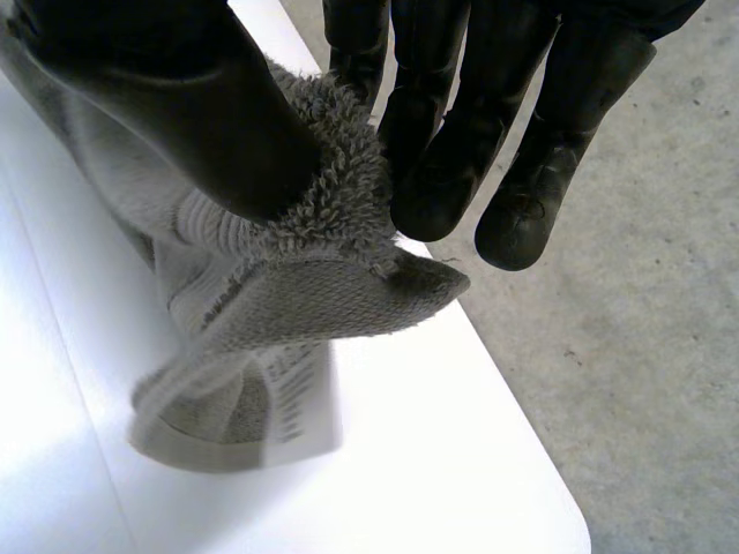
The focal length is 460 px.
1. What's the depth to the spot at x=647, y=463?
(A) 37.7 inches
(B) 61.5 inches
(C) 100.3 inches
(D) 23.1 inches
D
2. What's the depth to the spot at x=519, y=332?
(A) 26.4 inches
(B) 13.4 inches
A
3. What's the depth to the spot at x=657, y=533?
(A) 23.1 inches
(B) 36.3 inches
A
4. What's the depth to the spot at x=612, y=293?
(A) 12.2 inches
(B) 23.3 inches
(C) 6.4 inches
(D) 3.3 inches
B
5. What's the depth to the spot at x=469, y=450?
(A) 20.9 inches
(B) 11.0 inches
A
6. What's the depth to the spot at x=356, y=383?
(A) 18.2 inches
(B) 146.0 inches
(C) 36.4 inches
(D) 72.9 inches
A
